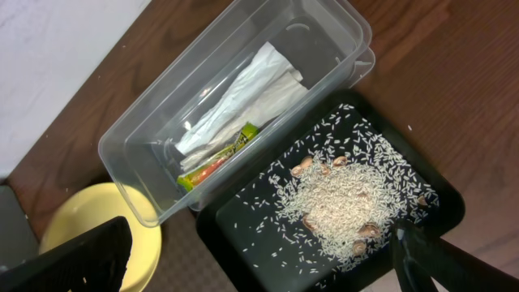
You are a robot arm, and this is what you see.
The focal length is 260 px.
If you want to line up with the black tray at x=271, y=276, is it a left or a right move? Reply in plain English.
To grasp the black tray, the jaws have to slide right.

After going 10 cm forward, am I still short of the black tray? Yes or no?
yes

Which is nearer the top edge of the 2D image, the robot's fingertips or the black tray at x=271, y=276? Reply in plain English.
The robot's fingertips are nearer the top of the 2D image than the black tray at x=271, y=276.

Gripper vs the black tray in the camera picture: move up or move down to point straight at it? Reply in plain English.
In image space, the end effector points at the black tray after moving down.

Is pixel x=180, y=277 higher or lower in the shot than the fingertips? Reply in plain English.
In the shot, pixel x=180, y=277 appears lower than the fingertips.

